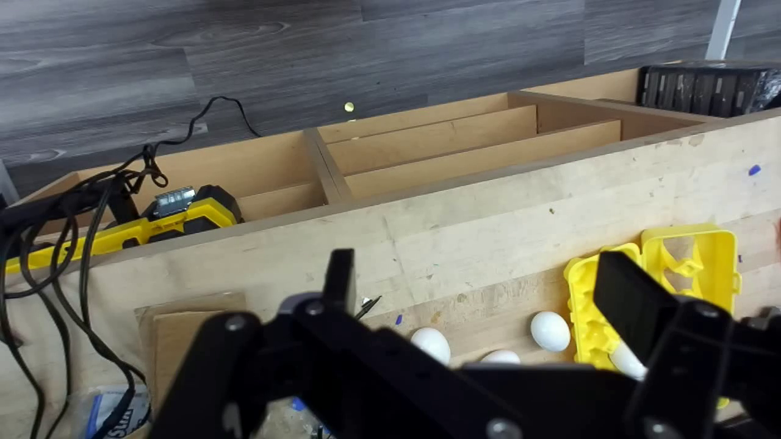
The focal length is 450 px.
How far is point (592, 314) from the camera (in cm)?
59.6
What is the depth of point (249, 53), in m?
1.23
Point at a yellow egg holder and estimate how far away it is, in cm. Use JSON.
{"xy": [709, 266], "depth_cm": 57.9}
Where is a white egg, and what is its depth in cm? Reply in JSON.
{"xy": [549, 325], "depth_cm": 56.2}
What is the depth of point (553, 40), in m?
1.44
